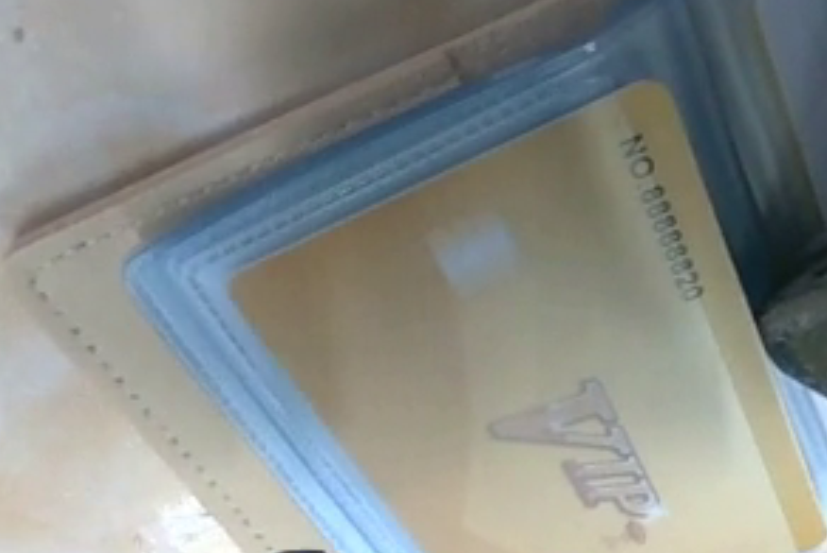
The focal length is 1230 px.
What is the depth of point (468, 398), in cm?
16.3
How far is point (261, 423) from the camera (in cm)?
16.4
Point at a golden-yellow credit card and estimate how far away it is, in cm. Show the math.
Pixel: (505, 324)
Opposite edges: (369, 480), (747, 305)
Size in the image = sqrt((747 - 369)**2 + (480 - 305)**2) = 417 px
Physical size ~ 5.7 cm
Depth = focal length * physical size / size in the image = 1230 * 5.7 / 417 = 16.8 cm
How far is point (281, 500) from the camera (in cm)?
17.7
